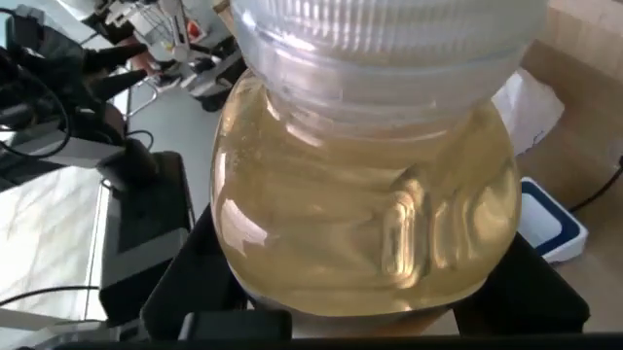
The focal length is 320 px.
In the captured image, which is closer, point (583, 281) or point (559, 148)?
point (583, 281)

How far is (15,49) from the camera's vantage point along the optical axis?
1.312ft

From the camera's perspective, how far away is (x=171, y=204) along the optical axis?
1.809ft

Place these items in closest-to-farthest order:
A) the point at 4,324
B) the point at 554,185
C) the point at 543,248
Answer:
the point at 543,248 → the point at 554,185 → the point at 4,324

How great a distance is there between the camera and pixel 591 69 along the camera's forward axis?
0.494 m

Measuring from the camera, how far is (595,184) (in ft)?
1.406

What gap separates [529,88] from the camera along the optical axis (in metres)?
0.445

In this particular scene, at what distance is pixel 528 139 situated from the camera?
43.6 cm

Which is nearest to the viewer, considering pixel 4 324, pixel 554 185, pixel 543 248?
pixel 543 248

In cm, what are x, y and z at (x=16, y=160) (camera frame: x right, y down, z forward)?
(-40.2, -1.6, 42.7)

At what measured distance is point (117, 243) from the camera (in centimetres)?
50.9

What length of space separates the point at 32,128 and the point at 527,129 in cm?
68.6

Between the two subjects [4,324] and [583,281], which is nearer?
[583,281]

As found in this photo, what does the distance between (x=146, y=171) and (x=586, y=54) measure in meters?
0.749

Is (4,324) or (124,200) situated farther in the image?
(4,324)

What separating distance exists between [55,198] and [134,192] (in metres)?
3.192

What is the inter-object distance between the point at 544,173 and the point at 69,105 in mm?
693

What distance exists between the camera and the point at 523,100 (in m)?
0.437

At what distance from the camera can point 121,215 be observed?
21.43 inches

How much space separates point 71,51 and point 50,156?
5.89 inches

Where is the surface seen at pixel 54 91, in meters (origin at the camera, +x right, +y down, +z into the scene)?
(-0.350, -0.110, 0.427)

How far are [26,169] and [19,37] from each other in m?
0.176

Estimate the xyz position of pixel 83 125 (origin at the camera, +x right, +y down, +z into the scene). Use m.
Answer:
(-0.333, -0.068, 0.459)
